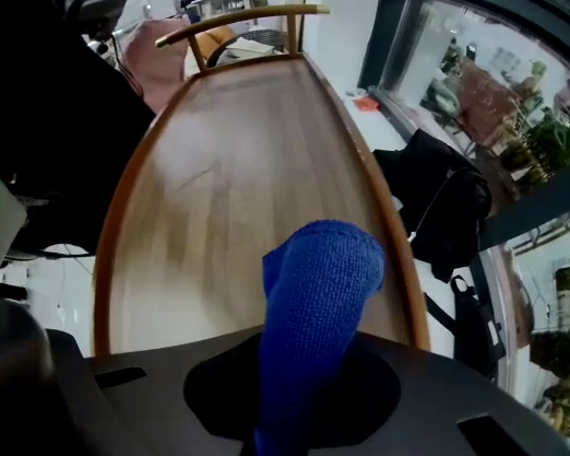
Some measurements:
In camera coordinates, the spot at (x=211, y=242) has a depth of 13.6 cm.
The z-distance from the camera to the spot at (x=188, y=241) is 13.8 cm.
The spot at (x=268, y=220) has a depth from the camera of 13.9 cm.
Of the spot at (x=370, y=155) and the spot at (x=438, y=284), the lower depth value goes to the spot at (x=370, y=155).
